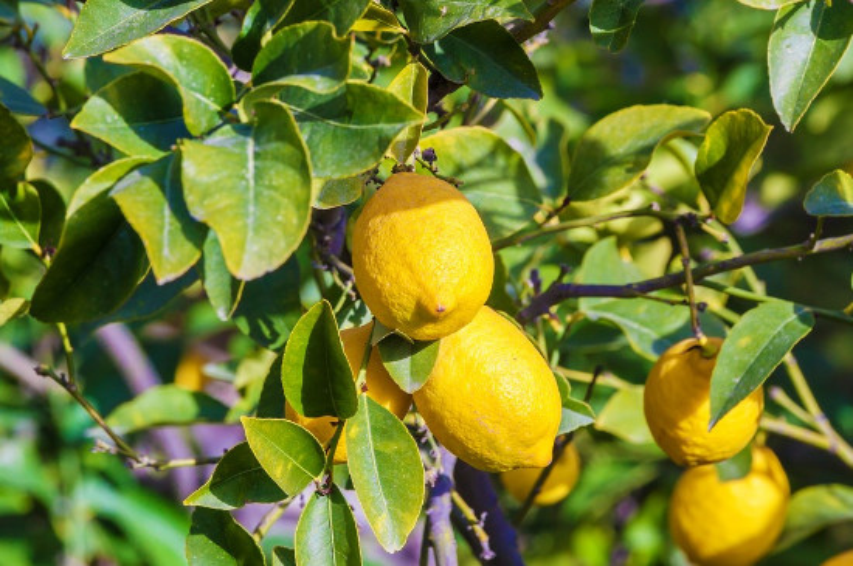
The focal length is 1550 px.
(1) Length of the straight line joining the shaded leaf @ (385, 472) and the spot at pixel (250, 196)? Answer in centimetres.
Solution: 17.2 centimetres.
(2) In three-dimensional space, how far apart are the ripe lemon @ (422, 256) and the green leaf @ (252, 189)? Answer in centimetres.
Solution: 10.0 centimetres.
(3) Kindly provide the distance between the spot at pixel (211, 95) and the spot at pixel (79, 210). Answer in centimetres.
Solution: 7.7 centimetres.
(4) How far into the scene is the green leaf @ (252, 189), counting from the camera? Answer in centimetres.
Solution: 63.2 centimetres.
